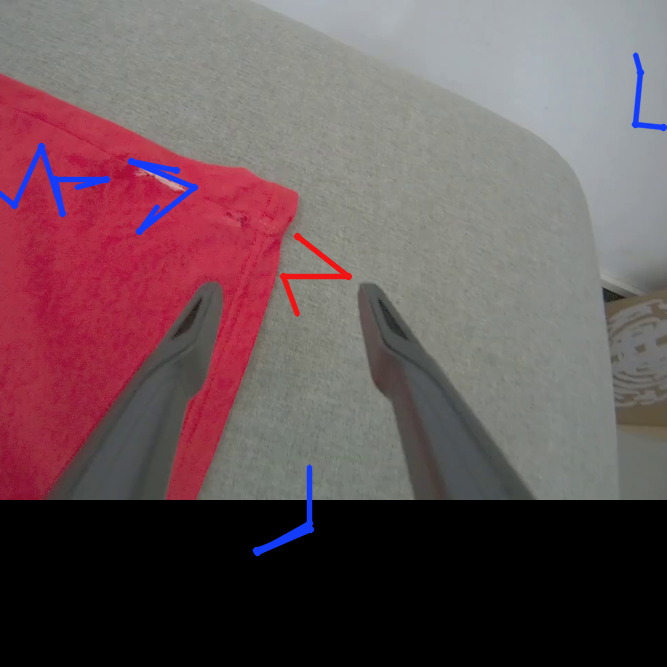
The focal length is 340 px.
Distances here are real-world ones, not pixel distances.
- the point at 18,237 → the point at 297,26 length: 26 centimeters.
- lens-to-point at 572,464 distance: 22 centimeters.
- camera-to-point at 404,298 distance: 21 centimeters.
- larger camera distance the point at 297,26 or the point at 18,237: The point at 297,26.
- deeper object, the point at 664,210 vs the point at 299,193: The point at 664,210.
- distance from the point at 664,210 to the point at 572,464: 52 centimeters.
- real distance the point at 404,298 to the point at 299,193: 9 centimeters.
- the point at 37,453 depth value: 12 centimeters.
